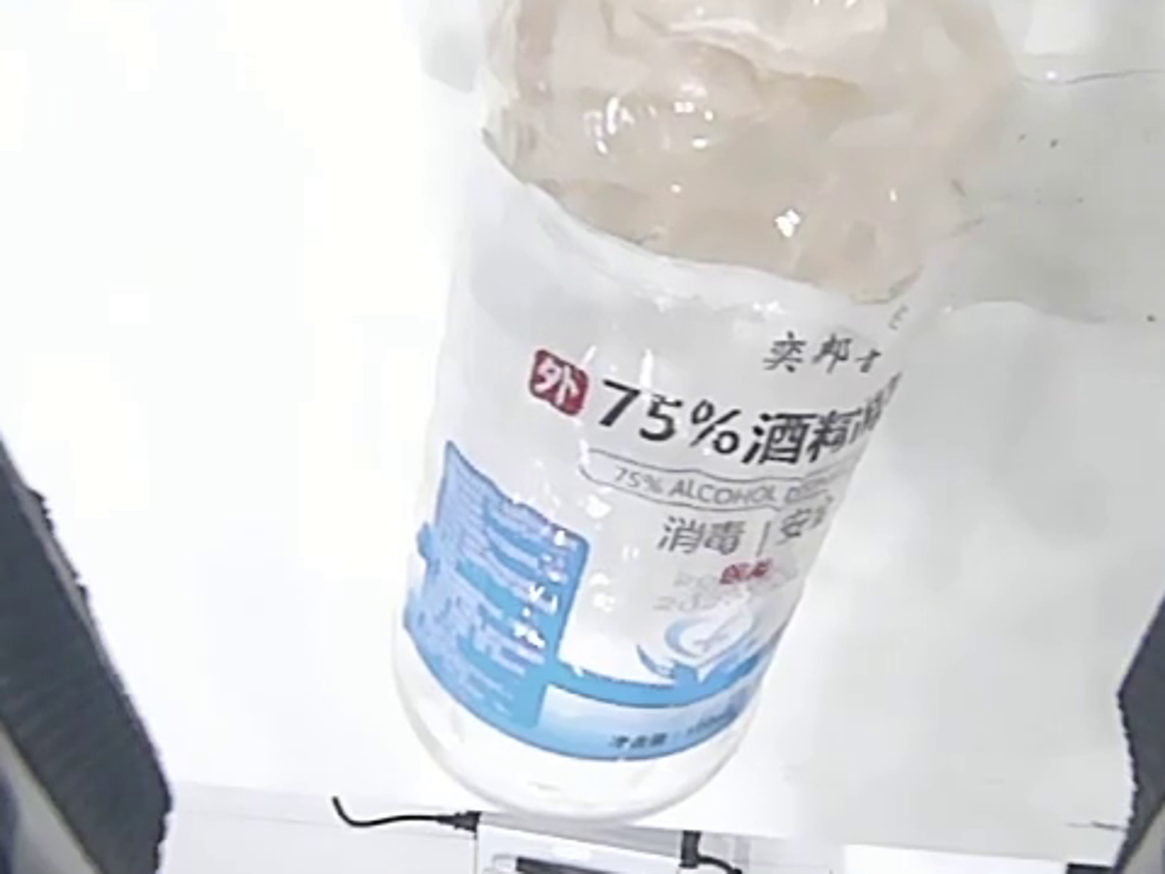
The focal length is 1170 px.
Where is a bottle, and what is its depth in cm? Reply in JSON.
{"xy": [745, 79], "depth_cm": 12.0}
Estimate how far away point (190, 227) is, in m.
0.204
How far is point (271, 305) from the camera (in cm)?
21.4
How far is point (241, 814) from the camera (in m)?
1.509
